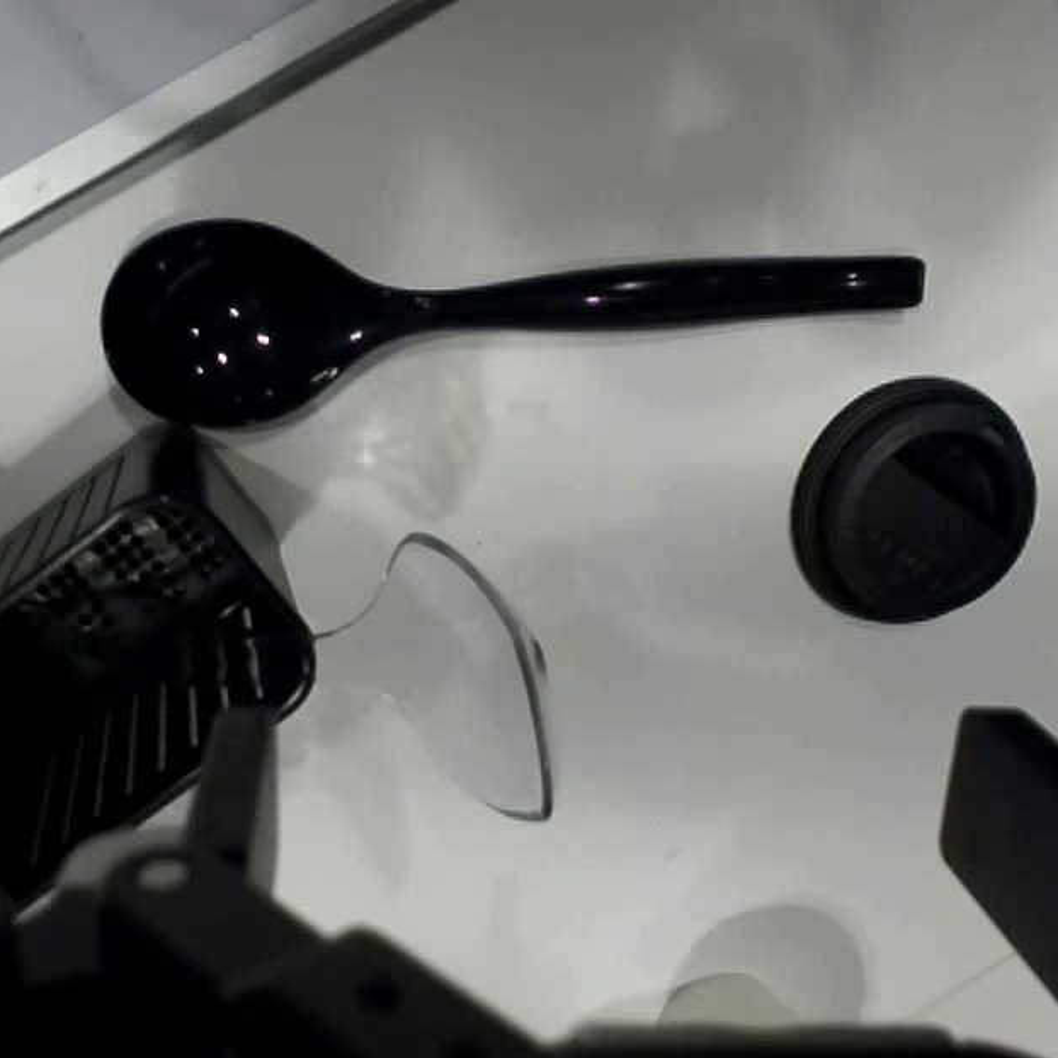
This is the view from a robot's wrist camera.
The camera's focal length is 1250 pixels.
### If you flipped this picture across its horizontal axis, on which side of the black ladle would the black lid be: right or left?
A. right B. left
A.

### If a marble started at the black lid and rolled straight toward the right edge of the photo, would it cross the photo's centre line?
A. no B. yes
A.

